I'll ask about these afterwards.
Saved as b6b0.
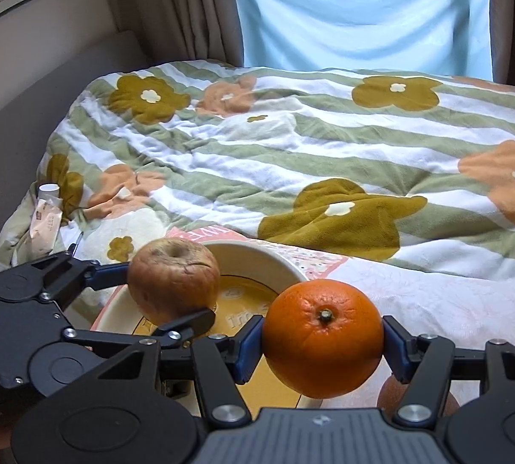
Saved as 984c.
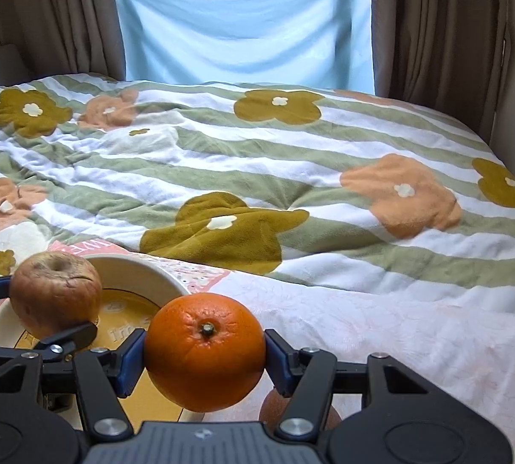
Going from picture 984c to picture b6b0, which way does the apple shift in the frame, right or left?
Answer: right
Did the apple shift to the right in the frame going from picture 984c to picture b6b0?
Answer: yes
